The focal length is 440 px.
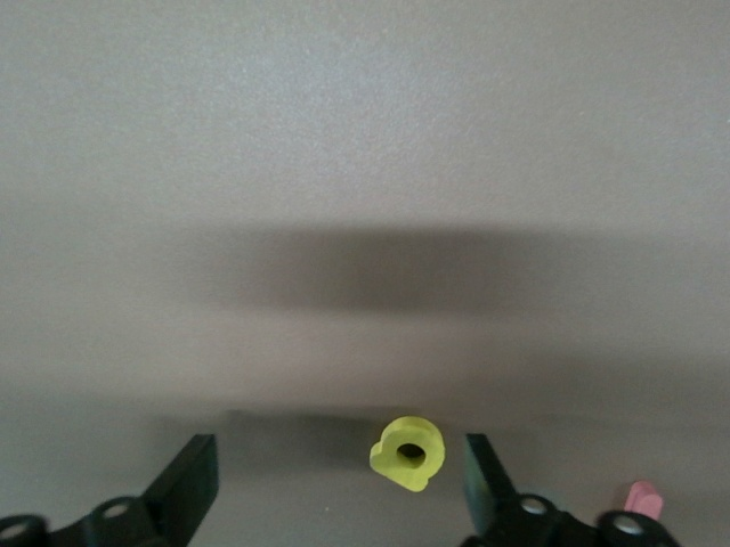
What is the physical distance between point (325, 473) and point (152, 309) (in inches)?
3.65

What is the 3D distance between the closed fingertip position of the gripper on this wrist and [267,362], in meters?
0.041

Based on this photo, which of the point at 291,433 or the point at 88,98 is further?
the point at 291,433

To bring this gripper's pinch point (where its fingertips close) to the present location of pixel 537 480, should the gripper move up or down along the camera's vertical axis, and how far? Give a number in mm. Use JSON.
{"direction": "down", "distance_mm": 19}

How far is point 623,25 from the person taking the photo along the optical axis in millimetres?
139

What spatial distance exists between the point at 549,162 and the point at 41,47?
0.172 meters

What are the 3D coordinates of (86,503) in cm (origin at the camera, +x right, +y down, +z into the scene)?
(-11.7, 9.3, 18.1)

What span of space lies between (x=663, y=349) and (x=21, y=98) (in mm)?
242

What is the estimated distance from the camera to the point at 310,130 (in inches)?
5.82

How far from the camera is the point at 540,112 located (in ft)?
0.477

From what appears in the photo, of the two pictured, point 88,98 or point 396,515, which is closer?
point 88,98

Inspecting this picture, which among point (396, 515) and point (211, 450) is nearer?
point (211, 450)

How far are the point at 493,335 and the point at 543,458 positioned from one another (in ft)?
0.185

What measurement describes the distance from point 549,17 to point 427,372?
126mm

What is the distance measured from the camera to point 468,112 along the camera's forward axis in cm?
14.6

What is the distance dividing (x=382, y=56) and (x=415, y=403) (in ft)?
0.406

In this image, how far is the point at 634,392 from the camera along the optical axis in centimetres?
16.7

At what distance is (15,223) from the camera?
0.512ft

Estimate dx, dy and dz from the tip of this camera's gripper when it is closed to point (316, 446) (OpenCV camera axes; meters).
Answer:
(-0.010, 0.004, 0.009)

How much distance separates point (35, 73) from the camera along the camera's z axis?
5.71 inches

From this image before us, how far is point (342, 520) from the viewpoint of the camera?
18.1cm

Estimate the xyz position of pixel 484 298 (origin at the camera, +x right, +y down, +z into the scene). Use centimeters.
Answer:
(4.2, 0.7, 16.0)

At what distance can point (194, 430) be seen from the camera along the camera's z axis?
0.567 feet

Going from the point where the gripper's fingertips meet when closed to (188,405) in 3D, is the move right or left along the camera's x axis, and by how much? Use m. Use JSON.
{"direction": "left", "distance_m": 0.059}

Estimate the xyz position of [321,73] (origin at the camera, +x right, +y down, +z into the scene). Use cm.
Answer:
(-1.6, -6.7, 14.4)
